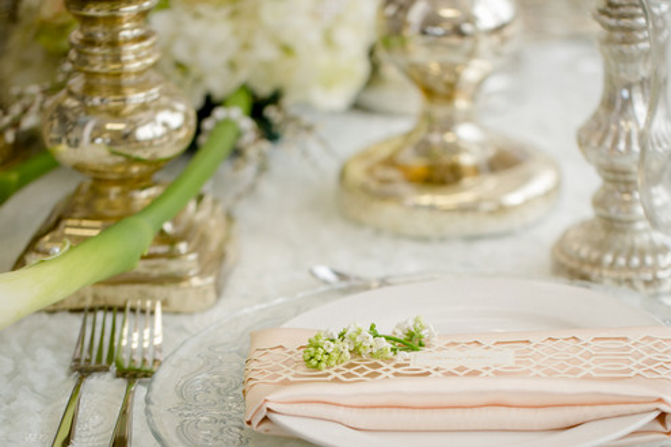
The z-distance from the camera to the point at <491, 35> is 104.9 cm.
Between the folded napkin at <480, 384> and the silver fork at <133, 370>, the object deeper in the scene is the silver fork.
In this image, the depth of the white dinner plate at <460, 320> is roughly 80.4 cm.
